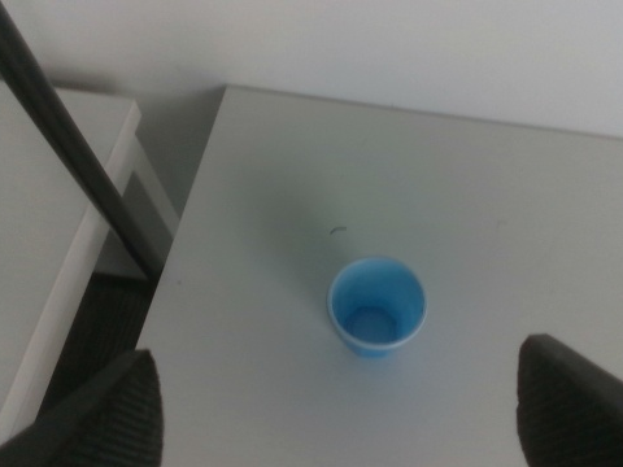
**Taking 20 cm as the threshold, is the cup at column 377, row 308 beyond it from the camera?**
Yes.

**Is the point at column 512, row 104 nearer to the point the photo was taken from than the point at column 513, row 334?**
No.

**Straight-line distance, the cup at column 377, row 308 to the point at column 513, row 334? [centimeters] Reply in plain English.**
The distance separating the cup at column 377, row 308 and the point at column 513, row 334 is roughly 11.6 cm.

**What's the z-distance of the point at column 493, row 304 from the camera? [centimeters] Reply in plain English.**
The distance between the lens and the point at column 493, row 304 is 50.7 cm.

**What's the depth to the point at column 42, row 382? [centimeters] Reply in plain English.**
The picture puts the point at column 42, row 382 at a depth of 51.8 cm.

